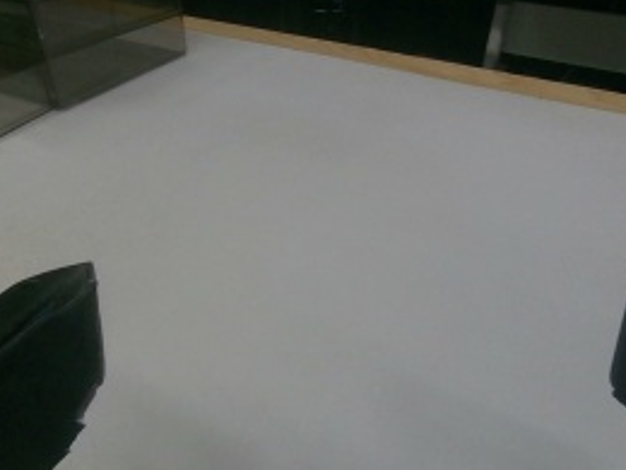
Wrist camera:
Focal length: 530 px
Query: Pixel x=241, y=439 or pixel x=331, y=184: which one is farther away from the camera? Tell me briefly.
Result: Pixel x=331, y=184 is deeper.
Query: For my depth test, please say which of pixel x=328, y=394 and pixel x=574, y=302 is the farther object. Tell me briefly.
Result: The more distant is pixel x=574, y=302.
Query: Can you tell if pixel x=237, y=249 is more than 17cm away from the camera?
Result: Yes.
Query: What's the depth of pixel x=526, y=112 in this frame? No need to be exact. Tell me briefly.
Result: Approximately 37cm.
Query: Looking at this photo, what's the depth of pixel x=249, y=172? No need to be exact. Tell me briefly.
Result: Approximately 30cm.
